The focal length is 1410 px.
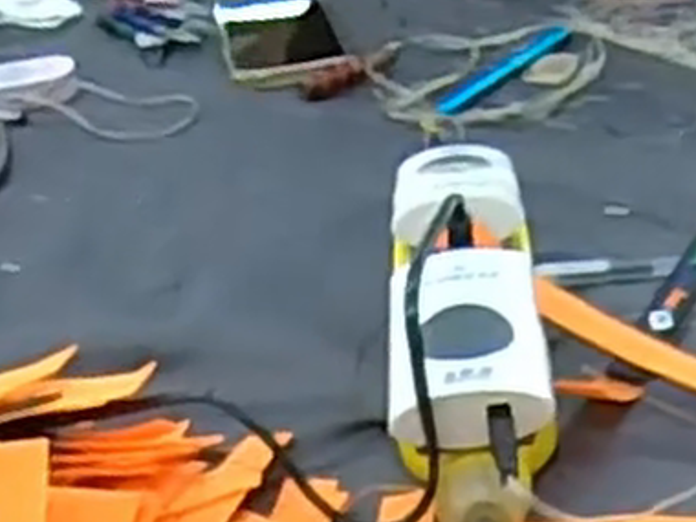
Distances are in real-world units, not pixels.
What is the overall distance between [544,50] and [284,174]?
20.7 centimetres

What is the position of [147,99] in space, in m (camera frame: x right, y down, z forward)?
(-0.124, -0.101, 0.900)

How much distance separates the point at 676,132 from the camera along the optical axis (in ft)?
2.484

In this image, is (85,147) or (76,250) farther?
(85,147)

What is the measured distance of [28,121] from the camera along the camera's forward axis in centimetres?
88.9

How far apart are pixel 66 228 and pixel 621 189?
0.290 metres

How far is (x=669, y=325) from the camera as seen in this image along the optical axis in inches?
23.05

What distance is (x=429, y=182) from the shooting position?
2.042ft

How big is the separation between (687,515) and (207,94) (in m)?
0.510

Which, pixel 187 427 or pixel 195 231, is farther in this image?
pixel 195 231

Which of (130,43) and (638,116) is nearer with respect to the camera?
(638,116)

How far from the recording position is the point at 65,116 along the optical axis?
889 millimetres

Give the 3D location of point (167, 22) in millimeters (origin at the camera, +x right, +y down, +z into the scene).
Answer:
(-124, -165, 992)

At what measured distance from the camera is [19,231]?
0.759 meters

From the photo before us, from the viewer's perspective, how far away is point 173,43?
974mm

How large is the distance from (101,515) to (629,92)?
43.6 centimetres

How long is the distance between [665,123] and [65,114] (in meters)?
0.370

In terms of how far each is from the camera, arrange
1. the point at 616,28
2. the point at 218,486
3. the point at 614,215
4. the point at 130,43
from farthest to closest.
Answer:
the point at 130,43
the point at 616,28
the point at 614,215
the point at 218,486

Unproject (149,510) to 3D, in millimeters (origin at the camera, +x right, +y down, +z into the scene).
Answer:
(-68, 86, 504)

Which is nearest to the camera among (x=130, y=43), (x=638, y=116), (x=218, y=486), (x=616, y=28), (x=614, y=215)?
(x=218, y=486)

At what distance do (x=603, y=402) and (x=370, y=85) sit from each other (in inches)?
13.93

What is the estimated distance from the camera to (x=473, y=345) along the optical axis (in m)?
0.480

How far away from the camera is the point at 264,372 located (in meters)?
0.592
